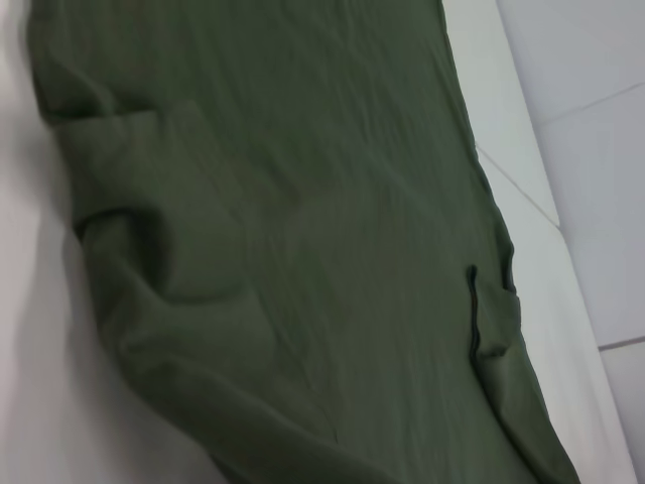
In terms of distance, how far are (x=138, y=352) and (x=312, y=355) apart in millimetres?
115

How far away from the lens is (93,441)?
0.613 feet

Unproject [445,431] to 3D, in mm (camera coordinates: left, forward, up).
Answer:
(-82, 389, -117)

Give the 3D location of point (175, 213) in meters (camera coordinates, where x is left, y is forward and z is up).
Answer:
(0.047, 0.209, 0.011)

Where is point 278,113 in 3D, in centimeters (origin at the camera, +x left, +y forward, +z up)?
(2.0, 34.2, 7.4)

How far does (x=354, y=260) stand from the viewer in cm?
35.7

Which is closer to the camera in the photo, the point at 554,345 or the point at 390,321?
the point at 390,321

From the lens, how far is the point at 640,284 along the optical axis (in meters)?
0.900

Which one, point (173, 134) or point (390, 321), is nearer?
point (173, 134)

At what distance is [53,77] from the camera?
0.214 m

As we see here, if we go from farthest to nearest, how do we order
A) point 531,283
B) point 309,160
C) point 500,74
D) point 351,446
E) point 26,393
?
point 500,74 → point 531,283 → point 309,160 → point 351,446 → point 26,393

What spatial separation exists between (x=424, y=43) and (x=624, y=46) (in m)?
0.521

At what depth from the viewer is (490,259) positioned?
1.883 ft

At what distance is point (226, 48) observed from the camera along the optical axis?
1.053 ft

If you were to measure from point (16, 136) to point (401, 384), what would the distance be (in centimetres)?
24.5

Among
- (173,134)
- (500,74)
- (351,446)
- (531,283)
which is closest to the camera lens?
(173,134)

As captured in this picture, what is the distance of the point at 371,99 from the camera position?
466 millimetres

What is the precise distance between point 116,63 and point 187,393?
13.5 cm

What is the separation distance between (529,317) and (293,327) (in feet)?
1.449

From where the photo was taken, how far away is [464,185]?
58.9 cm

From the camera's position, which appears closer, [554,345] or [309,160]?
[309,160]

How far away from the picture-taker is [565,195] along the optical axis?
99.7 cm

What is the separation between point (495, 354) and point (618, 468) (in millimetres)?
416
